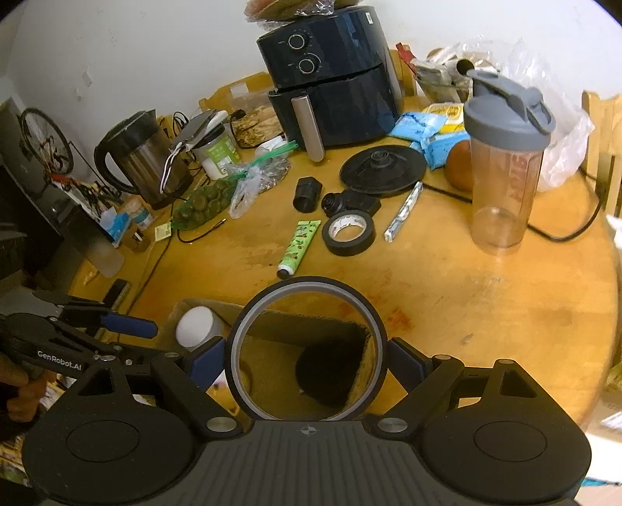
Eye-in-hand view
Relative to the camera, pixel (106, 139) sits at a depth of 0.568m.
Of the pair pixel (88, 128) and pixel (451, 334), the one farther out is pixel (88, 128).
Seen from the camera, pixel (519, 75) lies at a depth of 0.288m.
Given pixel (177, 317) and pixel (222, 185), the farther one from the lens is pixel (222, 185).
